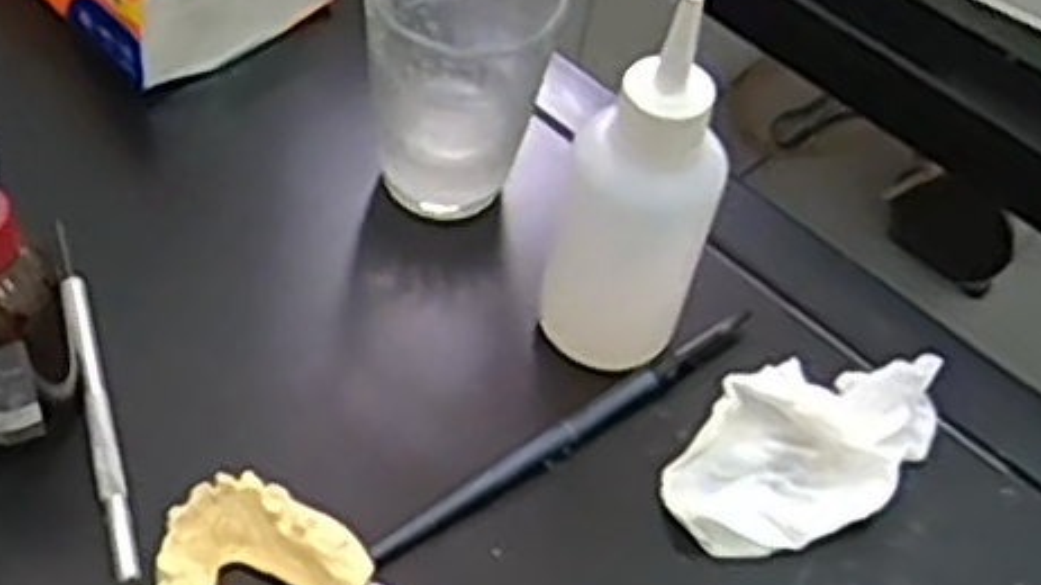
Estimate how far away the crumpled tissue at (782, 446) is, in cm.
44.9
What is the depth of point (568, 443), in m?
0.447
